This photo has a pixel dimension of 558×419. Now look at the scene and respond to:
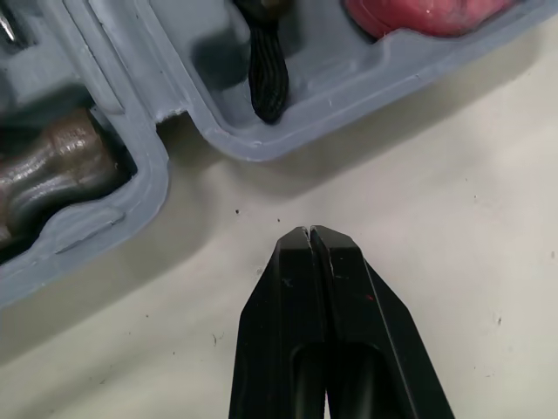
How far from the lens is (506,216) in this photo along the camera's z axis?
11.2cm

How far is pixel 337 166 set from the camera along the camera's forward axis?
106 millimetres

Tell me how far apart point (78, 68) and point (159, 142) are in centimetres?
2.4

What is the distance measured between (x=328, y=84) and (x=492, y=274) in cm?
8.2

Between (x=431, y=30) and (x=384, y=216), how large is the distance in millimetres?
52

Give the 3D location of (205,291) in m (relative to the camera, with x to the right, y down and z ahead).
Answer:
(-0.023, 0.025, 0.103)

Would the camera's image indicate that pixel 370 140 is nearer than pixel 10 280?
No

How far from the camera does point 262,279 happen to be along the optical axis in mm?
75

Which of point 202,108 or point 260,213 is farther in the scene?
point 260,213

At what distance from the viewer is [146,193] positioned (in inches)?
3.00

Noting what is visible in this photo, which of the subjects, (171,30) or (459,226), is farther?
(459,226)

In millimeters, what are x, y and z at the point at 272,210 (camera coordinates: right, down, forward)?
(-3, 0, 104)

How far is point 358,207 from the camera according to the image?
10.7 cm

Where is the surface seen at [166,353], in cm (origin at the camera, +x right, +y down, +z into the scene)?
(-3.5, 4.3, 10.2)

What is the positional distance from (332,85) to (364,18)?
2.1 cm

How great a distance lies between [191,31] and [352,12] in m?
0.044

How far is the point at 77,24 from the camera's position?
0.074m

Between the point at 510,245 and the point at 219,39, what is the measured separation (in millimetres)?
110

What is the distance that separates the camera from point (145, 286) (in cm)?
10.0

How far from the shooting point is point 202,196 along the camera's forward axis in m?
0.101

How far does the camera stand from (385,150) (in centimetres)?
10.7
